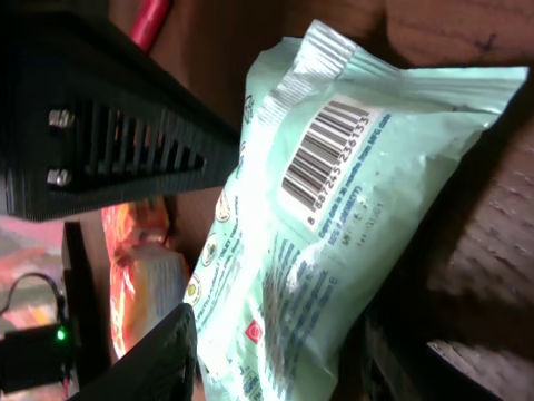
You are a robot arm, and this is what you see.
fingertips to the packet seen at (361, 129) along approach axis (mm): 6
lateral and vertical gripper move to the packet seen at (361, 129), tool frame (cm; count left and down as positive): -1.9, -5.2
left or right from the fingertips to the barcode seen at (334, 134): right
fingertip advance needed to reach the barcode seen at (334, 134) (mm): 10
